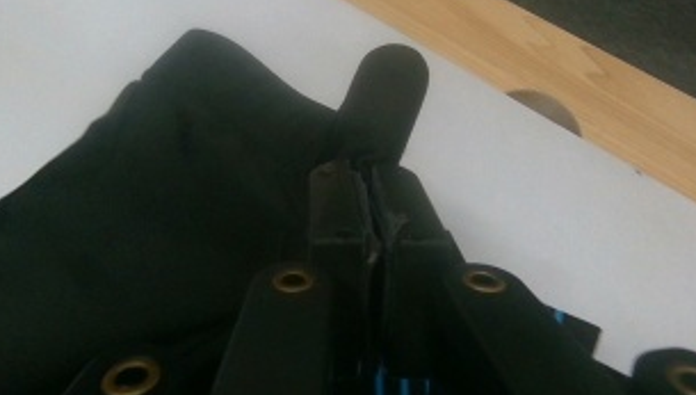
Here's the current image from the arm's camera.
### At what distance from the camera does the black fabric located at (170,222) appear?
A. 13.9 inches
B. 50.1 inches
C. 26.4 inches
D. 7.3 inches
D

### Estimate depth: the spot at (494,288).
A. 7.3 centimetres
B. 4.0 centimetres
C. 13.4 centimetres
A

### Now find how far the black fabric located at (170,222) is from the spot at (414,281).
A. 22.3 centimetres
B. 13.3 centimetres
B

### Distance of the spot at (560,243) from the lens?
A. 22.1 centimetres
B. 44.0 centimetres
A

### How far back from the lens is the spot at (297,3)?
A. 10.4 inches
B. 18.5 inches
A

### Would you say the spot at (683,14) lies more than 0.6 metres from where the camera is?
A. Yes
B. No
A

